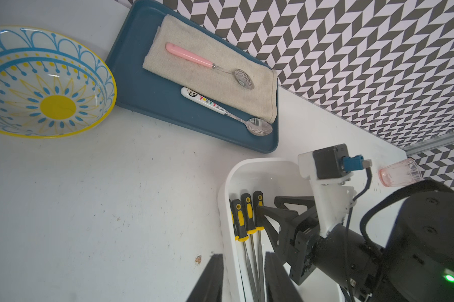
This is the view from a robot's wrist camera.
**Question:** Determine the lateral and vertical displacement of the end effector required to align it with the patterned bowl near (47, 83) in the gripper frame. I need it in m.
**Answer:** left by 0.248 / up by 0.070

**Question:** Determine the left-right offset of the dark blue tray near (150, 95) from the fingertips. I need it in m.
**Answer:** left by 0.142

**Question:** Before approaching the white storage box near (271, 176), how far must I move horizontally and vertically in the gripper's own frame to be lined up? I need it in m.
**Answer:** right by 0.079 / down by 0.094

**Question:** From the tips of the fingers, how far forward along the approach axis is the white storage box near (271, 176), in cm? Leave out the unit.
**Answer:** 22.5

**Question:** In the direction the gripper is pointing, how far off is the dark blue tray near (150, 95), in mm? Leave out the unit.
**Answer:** 246

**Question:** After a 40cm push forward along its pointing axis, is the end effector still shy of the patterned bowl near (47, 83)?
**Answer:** no

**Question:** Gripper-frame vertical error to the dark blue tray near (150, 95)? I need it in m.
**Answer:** up by 0.047

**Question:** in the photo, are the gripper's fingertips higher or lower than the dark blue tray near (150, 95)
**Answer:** lower

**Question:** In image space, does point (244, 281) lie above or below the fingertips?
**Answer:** below

